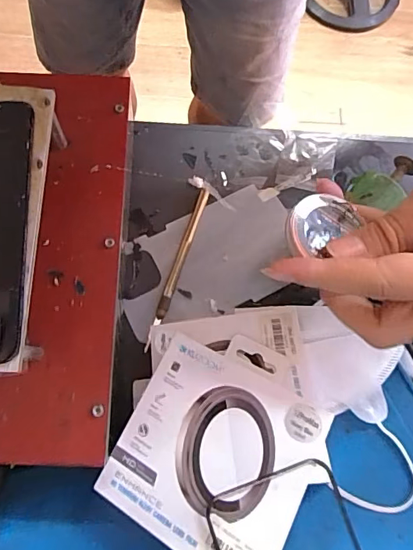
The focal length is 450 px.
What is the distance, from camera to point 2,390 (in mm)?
266

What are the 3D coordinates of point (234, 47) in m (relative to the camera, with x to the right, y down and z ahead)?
(0.037, -0.306, 0.572)

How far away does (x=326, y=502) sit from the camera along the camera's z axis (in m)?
0.30

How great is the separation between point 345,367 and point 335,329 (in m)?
0.03

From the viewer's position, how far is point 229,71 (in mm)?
615

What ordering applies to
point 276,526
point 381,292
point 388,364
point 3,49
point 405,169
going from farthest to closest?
point 3,49, point 405,169, point 388,364, point 276,526, point 381,292

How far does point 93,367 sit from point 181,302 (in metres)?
0.11

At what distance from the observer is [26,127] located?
0.783 feet

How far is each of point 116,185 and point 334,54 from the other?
135.9cm

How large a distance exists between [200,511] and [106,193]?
19.6 cm

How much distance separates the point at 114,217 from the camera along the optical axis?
292 mm

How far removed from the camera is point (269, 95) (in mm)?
666

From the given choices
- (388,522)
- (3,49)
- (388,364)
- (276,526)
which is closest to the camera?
(276,526)

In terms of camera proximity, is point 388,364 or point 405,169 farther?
point 405,169

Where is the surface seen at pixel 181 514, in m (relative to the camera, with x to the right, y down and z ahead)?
(-0.016, 0.130, 0.271)

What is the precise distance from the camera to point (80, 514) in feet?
1.02

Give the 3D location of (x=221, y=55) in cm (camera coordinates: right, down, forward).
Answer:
(2.0, -30.8, 59.5)

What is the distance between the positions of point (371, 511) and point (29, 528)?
209mm

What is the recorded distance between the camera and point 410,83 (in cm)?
138.0

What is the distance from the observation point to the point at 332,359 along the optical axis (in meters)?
0.33

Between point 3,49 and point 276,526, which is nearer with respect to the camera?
point 276,526

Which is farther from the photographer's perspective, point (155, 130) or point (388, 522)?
point (155, 130)

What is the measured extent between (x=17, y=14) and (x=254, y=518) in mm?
1501
